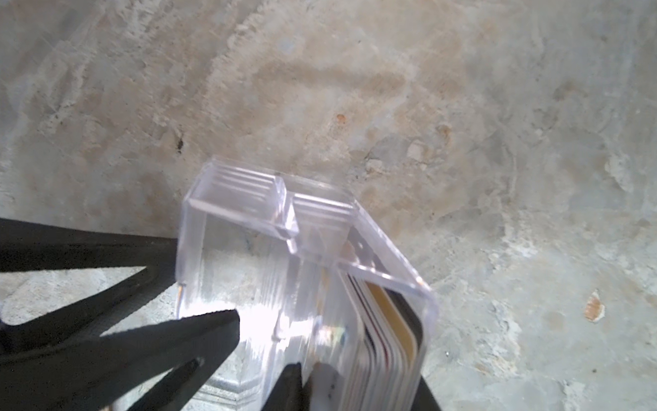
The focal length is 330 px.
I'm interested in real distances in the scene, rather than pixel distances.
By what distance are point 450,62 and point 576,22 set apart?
0.145 feet

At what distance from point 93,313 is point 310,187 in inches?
3.37

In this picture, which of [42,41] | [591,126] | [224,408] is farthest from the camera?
[224,408]

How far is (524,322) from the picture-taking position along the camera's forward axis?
5.31 inches

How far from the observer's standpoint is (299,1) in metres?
0.120

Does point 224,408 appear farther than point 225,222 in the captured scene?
Yes

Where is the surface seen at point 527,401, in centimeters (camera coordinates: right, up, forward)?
(8.8, -8.0, 14.3)

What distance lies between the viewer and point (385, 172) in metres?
0.130

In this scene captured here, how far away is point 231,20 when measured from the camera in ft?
0.412

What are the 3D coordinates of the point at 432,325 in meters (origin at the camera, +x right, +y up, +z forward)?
(0.042, -0.045, 0.132)

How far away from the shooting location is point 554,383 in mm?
139

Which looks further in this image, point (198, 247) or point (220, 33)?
point (198, 247)

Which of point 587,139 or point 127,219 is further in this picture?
point 127,219

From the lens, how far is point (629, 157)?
115 mm

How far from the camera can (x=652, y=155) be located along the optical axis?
0.372 feet

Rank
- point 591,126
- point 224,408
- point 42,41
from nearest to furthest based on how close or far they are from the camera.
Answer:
point 591,126
point 42,41
point 224,408

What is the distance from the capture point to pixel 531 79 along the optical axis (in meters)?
0.114

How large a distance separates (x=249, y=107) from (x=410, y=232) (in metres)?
0.079

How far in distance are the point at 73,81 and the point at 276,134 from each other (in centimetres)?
8.5

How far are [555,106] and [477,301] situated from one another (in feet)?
0.251

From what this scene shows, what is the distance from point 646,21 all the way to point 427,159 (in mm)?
85

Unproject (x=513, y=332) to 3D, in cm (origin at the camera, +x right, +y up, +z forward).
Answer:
(7.8, -5.0, 13.7)

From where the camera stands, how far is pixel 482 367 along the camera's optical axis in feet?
0.467
